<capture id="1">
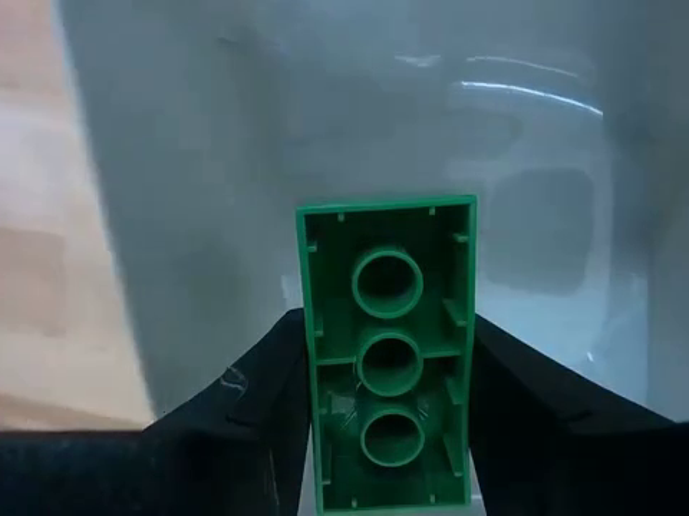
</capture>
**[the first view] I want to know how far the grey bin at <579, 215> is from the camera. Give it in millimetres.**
151 mm

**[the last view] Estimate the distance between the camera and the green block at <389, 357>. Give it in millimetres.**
95 mm

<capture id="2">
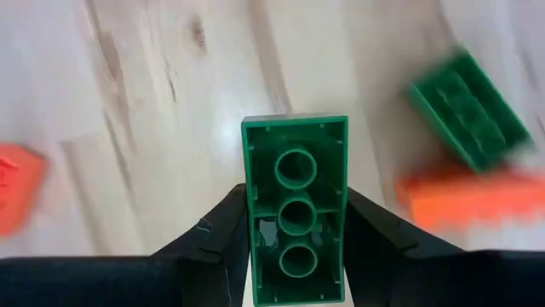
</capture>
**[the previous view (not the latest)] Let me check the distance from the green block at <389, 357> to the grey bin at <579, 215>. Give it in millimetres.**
94 mm

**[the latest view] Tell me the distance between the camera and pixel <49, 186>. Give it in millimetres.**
230 mm

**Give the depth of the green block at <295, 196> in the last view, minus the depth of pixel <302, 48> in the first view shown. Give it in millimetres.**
-61 mm

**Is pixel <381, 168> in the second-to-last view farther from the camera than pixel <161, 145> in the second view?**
No

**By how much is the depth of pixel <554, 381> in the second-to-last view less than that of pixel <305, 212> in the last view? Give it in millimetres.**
23 mm

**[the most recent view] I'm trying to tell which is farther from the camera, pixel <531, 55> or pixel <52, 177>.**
Pixel <52, 177>

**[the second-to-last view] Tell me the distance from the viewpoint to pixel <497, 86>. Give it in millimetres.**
146 mm

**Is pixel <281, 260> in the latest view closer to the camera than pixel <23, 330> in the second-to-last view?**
Yes

